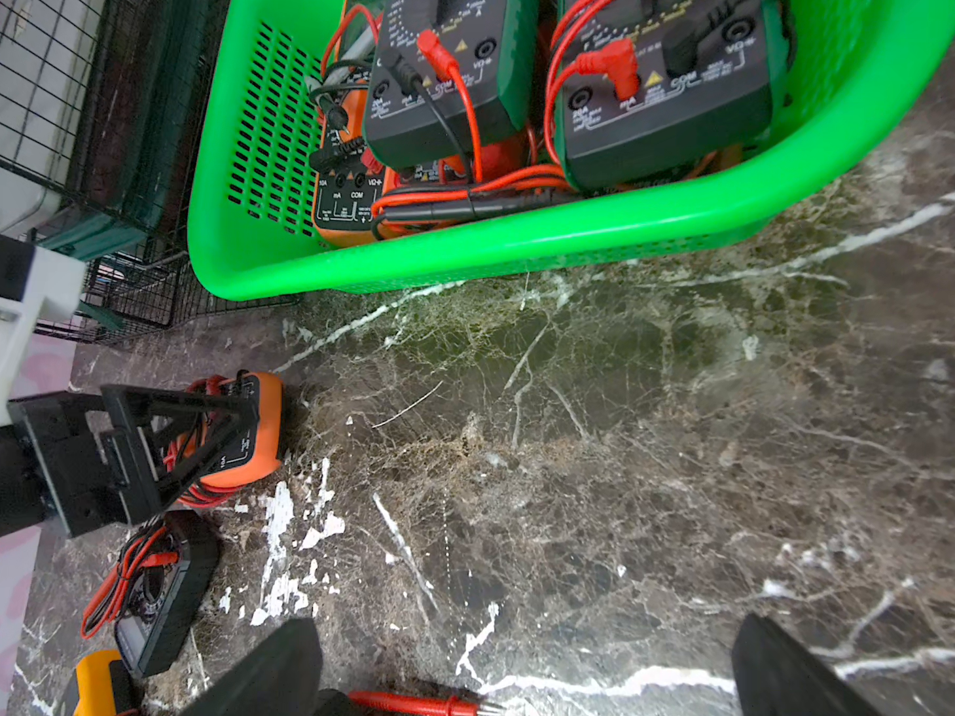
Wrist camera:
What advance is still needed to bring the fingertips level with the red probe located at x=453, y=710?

3.3 inches from the fingertips.

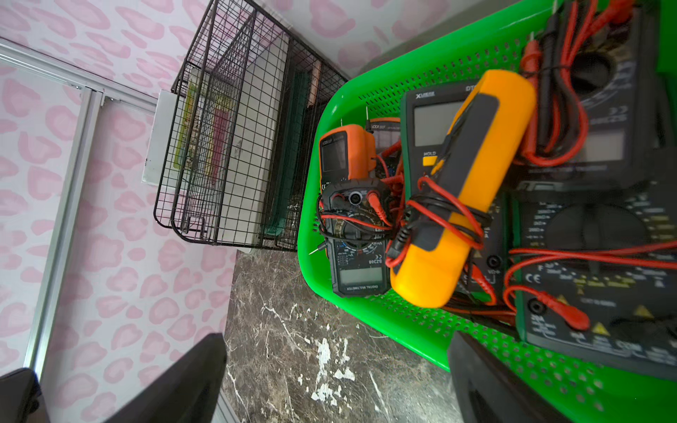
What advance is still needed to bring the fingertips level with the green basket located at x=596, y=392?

0.8 inches from the fingertips.

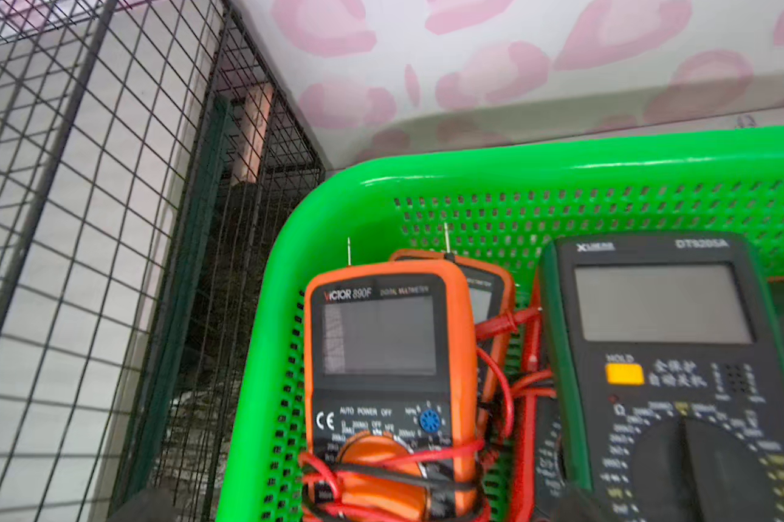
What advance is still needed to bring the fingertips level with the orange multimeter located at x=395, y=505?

1.9 inches from the fingertips.

